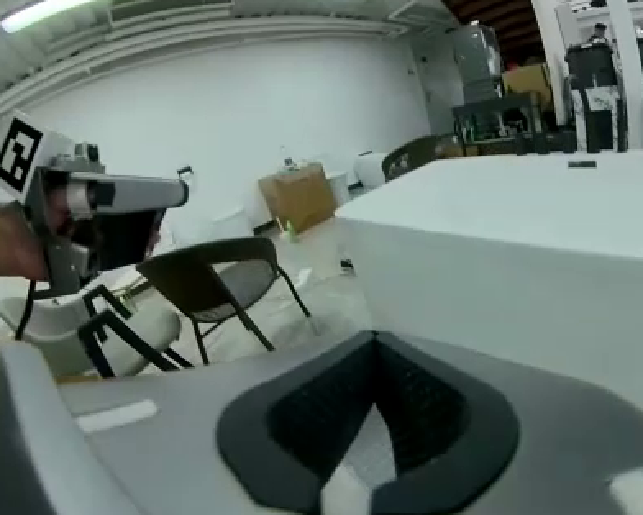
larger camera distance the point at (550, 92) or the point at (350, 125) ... point at (350, 125)
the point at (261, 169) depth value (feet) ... 10.4
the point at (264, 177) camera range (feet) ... 10.2
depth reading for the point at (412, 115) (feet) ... 13.1
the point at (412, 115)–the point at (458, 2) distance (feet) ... 7.2
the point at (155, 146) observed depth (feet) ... 8.4
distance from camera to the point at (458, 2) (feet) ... 7.0
